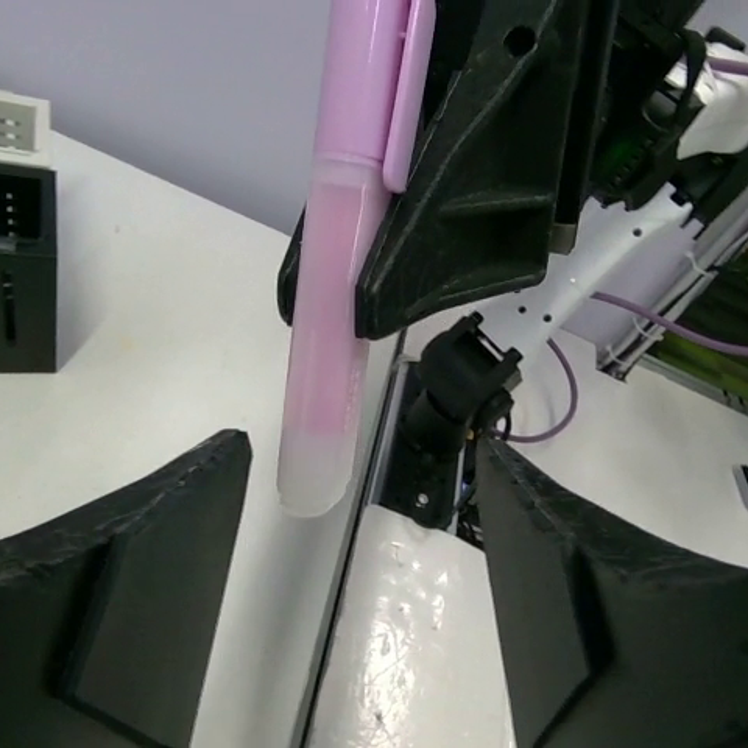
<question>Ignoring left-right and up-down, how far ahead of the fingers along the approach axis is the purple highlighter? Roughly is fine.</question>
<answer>2 inches</answer>
